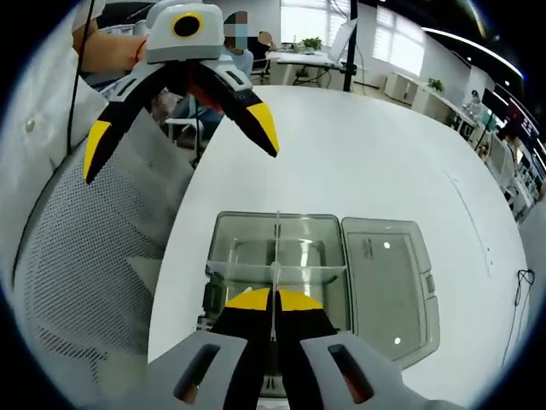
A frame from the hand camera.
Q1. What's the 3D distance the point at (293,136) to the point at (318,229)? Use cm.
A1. 22.5

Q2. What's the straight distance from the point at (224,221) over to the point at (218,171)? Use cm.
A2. 13.3

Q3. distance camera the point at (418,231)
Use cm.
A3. 16.6

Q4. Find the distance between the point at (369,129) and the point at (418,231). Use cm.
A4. 30.9

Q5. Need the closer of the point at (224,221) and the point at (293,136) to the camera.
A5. point at (224,221)

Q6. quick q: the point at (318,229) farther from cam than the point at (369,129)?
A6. No

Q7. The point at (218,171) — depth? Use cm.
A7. 27.2

